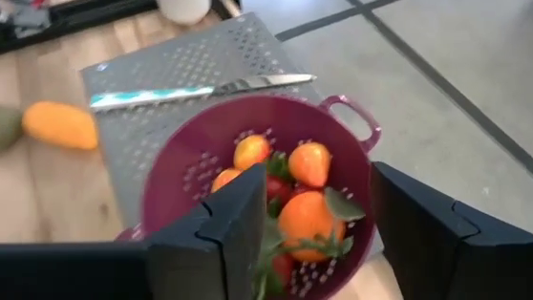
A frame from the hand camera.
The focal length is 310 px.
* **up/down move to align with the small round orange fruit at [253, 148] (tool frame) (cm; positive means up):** -4.5
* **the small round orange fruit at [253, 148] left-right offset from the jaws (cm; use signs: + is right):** -4.2
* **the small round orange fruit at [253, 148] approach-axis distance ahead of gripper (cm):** 12.3
